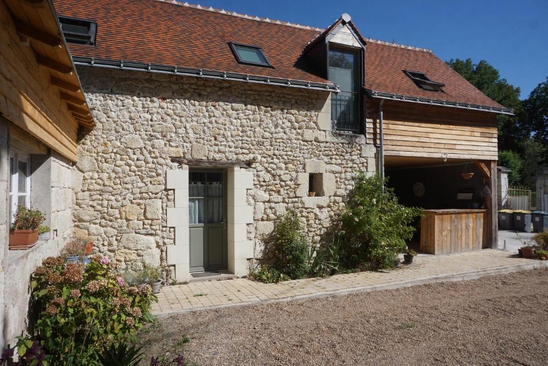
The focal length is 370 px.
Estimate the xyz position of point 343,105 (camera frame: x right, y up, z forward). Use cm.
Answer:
(158, 177, 845)

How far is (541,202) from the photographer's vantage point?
15422 mm

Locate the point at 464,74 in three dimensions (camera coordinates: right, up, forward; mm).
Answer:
(16291, 9231, 31625)

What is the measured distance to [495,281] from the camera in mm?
7012

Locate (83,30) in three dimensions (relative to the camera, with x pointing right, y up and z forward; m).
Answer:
(-3.57, 2.85, 6.95)

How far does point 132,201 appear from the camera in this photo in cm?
635

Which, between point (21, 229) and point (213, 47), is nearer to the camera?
point (21, 229)

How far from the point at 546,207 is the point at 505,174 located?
218 cm

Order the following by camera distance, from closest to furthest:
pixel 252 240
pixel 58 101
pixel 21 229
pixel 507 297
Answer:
pixel 21 229, pixel 58 101, pixel 507 297, pixel 252 240

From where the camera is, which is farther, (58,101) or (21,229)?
(58,101)

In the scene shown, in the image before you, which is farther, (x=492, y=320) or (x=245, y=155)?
(x=245, y=155)

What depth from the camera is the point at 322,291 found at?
6074 millimetres

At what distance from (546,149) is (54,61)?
114 feet

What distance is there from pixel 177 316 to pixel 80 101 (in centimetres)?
307

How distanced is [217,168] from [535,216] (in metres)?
12.2

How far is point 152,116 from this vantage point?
6.49 meters

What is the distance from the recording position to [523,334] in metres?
4.34

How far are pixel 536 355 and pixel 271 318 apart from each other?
297 centimetres

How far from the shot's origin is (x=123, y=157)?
20.7 feet

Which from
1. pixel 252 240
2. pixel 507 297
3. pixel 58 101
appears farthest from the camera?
pixel 252 240

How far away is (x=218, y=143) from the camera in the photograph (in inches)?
272

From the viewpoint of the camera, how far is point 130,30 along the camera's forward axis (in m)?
7.47

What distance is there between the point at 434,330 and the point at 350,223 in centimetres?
339
